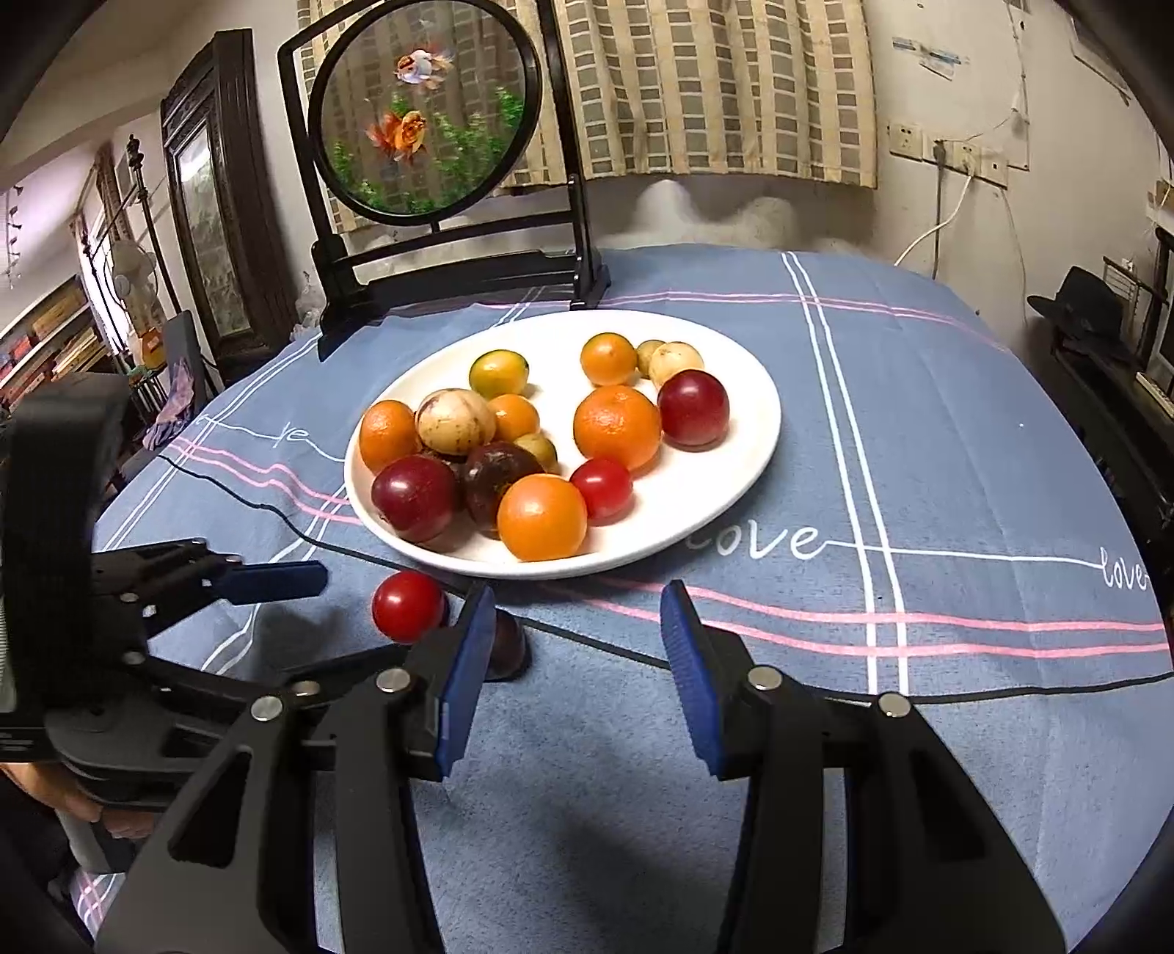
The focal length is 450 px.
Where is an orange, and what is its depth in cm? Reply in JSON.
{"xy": [617, 422], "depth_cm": 21.8}
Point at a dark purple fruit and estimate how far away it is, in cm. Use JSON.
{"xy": [495, 465], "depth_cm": 20.2}
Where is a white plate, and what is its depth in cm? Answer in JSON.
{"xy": [687, 488], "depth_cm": 22.4}
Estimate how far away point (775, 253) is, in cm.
48.1
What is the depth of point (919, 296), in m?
0.358
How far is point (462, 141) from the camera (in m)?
0.365
